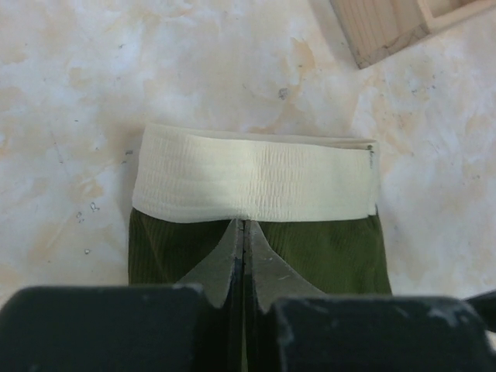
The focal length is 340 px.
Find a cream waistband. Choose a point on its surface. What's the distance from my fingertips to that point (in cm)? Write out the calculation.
Where the fingertips would meet: pixel (244, 229), depth ≈ 14.9 cm
Cream waistband: pixel (217, 176), depth ≈ 14.4 cm
Forward = object depth - fingertip depth = 14.4 - 14.9 = -0.5 cm
Right of the fingertips ≈ -1.1 cm
Down from the fingertips ≈ -2.3 cm
Straight-line distance = sqrt(forward^2 + right^2 + down^2) = sqrt((-0.5)^2 + (-1.1)^2 + (-2.3)^2) = 2.6 cm
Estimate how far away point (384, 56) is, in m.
0.190
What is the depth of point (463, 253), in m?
0.236
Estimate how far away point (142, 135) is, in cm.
15.5
